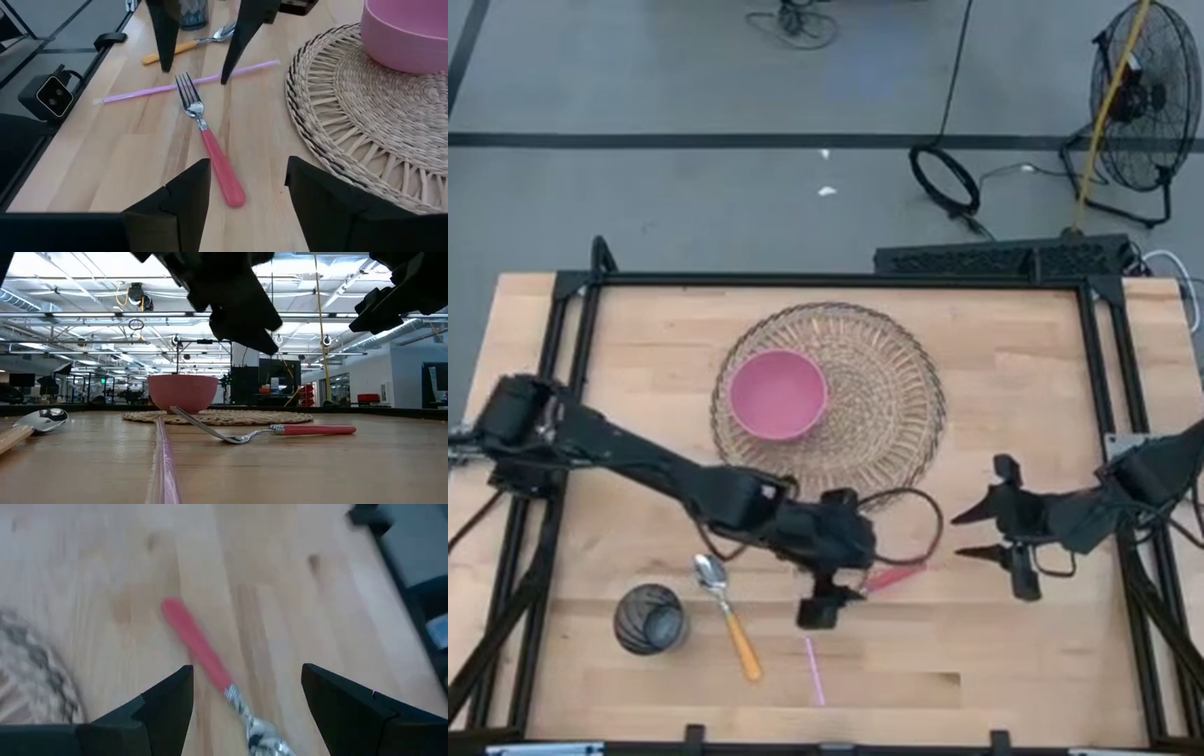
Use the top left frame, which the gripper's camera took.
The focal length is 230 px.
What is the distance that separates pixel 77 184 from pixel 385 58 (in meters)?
0.40

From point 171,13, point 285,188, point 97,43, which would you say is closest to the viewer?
point 171,13

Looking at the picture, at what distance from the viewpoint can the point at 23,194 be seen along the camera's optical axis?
0.25 m

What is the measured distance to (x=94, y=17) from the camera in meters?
2.37

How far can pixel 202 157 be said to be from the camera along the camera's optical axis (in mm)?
262

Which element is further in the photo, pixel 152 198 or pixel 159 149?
pixel 159 149

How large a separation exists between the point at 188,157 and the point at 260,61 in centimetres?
20.1

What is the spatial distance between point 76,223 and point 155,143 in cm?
25.2

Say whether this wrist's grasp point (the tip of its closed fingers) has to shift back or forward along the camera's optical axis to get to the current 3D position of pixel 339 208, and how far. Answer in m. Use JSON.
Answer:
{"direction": "back", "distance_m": 0.045}

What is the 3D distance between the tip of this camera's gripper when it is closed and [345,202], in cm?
5.1

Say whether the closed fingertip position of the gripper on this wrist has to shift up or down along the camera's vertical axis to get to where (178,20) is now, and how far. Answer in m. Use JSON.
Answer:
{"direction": "up", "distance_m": 0.121}

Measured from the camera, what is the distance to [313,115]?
0.28 m

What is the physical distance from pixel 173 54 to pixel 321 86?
0.21 meters

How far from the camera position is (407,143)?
24.6 centimetres

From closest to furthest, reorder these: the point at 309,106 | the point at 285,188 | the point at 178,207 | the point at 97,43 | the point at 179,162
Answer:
the point at 178,207
the point at 285,188
the point at 179,162
the point at 309,106
the point at 97,43

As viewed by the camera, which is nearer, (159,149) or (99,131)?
(159,149)

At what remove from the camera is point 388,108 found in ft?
0.91

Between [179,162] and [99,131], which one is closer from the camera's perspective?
[179,162]

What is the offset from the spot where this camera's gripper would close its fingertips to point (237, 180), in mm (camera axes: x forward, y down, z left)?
(128, 37, -2)

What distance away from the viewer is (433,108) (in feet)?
0.90

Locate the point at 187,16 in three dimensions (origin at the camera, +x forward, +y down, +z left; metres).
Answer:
(0.427, -0.210, 0.070)

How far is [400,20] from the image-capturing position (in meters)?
0.34

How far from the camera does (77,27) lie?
7.365 feet

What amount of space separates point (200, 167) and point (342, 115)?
0.25 metres

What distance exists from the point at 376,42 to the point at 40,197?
434mm

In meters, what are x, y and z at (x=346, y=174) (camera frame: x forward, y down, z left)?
(0.229, 0.048, -0.124)

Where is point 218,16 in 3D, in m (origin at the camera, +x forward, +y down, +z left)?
(0.473, -0.232, 0.015)
